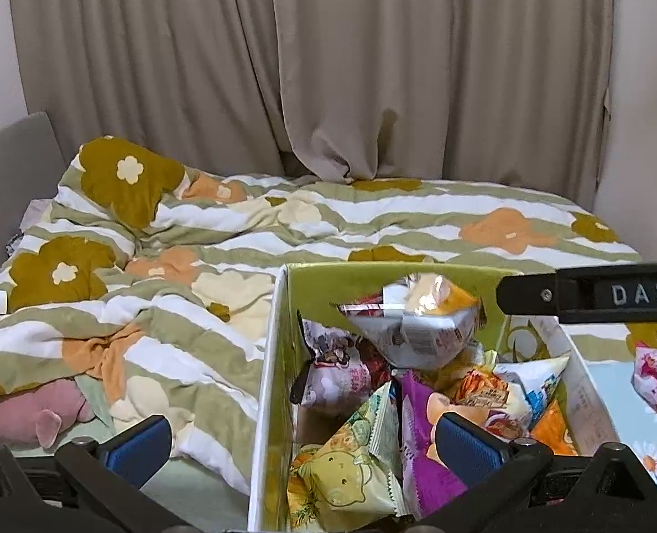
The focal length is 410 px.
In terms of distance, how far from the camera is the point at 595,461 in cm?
7.6

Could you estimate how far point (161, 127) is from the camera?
1.33 metres

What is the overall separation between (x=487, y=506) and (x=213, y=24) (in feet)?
4.64

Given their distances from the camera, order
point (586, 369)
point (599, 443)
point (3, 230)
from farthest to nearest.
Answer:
point (3, 230) → point (586, 369) → point (599, 443)

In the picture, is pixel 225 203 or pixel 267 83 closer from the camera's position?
pixel 225 203

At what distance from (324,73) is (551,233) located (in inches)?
33.00

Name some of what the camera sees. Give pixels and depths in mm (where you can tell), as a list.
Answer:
- green-lined cardboard box (267,359): 276 mm
- yellow-green bag (342,471)
- flowered striped duvet (255,238): 1017 mm
- purple bag (421,436)

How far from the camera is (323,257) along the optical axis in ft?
3.15

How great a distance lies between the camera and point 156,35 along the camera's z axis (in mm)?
1131

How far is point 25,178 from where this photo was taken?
3.394 feet

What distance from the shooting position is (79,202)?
979mm

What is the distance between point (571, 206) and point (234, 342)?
1.25 metres

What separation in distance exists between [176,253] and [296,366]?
745 mm

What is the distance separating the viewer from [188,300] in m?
0.76

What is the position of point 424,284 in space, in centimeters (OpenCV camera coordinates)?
(7.4, 1.3, 31.2)

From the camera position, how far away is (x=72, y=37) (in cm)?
106.8

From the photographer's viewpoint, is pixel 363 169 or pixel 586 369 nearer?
pixel 586 369

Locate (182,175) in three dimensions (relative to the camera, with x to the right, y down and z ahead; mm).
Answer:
(-407, -268, 1103)
